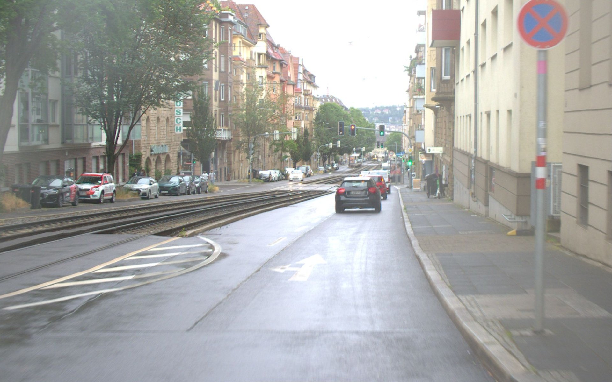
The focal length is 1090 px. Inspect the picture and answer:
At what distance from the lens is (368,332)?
9.81 meters

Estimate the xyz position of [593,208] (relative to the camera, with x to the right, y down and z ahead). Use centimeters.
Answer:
(452, 32, 1703)

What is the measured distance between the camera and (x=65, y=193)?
4996 cm

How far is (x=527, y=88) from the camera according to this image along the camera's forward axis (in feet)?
78.6

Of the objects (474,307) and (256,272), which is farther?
(256,272)

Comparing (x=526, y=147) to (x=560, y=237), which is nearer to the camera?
(x=560, y=237)

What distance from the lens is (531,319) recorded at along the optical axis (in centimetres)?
949

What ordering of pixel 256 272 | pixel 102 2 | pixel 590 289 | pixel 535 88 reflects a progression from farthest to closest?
pixel 102 2 → pixel 535 88 → pixel 256 272 → pixel 590 289

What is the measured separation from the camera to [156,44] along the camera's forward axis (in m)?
58.8

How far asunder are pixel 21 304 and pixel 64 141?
5388 cm

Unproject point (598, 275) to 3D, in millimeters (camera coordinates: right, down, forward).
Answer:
(3621, 1086, 13437)

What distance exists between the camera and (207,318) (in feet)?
35.2

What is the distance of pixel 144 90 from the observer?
61.8 meters

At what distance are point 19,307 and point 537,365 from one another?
19.6 ft

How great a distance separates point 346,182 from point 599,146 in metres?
29.0

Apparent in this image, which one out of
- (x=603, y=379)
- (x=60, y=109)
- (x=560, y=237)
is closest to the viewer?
(x=603, y=379)

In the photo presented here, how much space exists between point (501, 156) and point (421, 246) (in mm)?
10467

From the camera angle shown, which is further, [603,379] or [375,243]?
[375,243]

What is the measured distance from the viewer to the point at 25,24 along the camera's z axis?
43.6 m

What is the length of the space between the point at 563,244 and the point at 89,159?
54433 mm

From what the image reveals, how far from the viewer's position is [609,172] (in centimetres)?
1528

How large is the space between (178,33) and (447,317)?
51961 mm

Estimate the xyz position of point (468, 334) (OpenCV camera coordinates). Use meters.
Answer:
(1.42, 1.26, 9.41)
